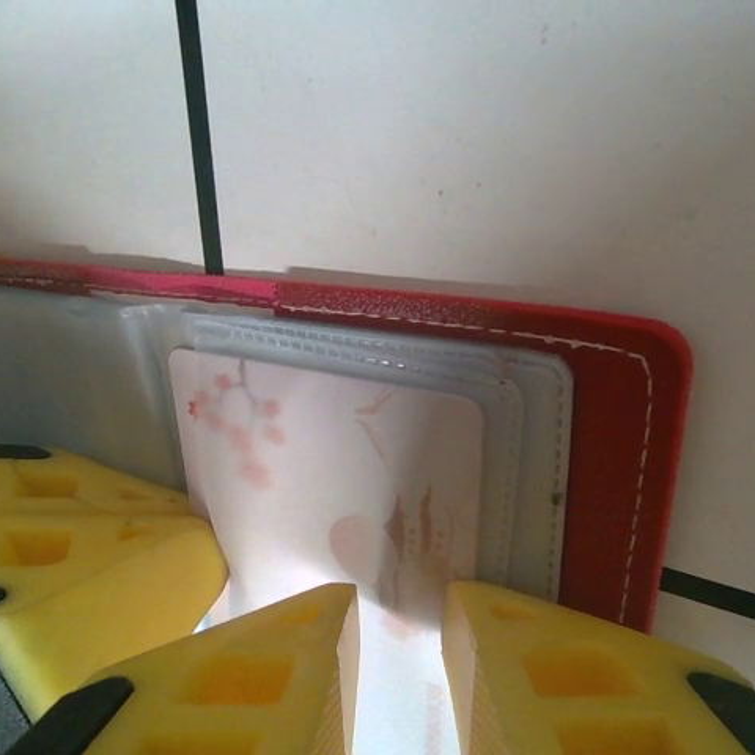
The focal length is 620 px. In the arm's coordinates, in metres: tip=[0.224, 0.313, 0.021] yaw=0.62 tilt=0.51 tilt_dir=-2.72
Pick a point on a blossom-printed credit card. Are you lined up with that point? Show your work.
Blossom-printed credit card: pixel (338, 456)
Going straight down, the gripper lands at: (419, 596)
Gap right in the image ≈ -0.013 m
Gap up in the image ≈ 0.022 m
Image right, in the arm's axes = (cos(yaw), sin(yaw)) = (cos(0.62), sin(0.62)) = (0.814, 0.581)
Image up, in the arm's axes = (-sin(yaw), cos(yaw)) = (-0.581, 0.814)
Move = gap right × image right + gap up × image up = -0.013 × (0.814, 0.581) + 0.022 × (-0.581, 0.814) = (-0.023, 0.010) m
Target = tip + move = (0.224, 0.313) + (-0.023, 0.010) = (0.201, 0.323) m
Length of the move = √((-0.023)² + 0.010²) = 0.025 m
Lined up (within 0.02 m)? 0.025 ≥ 0.02, so no
